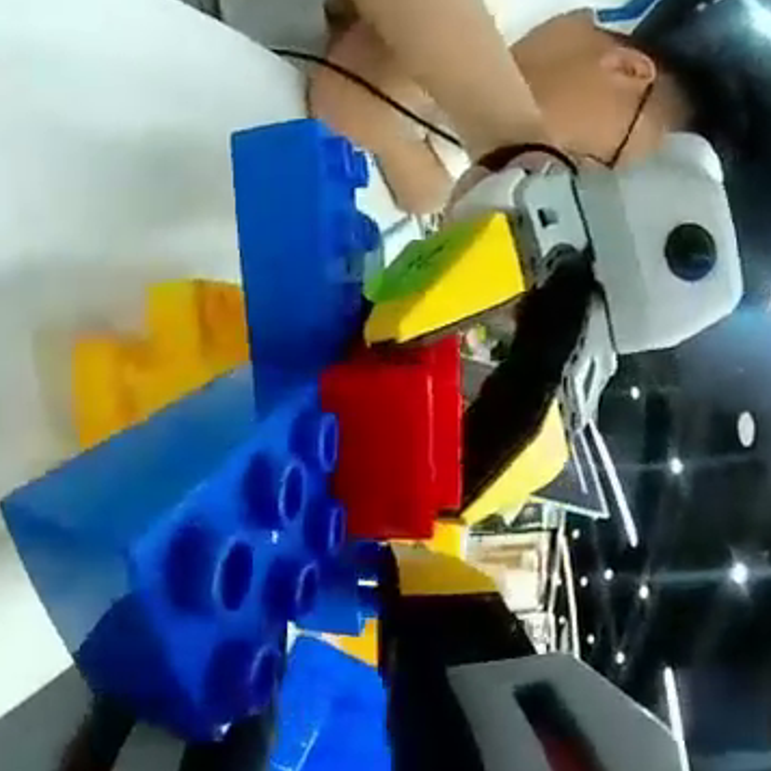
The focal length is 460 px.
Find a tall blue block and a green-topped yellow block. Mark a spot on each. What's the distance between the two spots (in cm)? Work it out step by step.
Tall blue block: pixel (296, 251), depth ≈ 8.6 cm
Green-topped yellow block: pixel (448, 273), depth ≈ 9.0 cm
Gap in the image plane ≈ 3.0 cm
Depth gap = 9.0 - 8.6 = 0.4 cm
Distance = sqrt(gap in the image plane^2 + depth gap^2) = sqrt(3.0^2 + 0.4^2) = 3.0 cm
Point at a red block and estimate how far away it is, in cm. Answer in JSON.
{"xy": [394, 441], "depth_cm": 7.6}
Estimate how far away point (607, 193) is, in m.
0.15
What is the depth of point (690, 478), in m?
2.79
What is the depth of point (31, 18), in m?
0.10
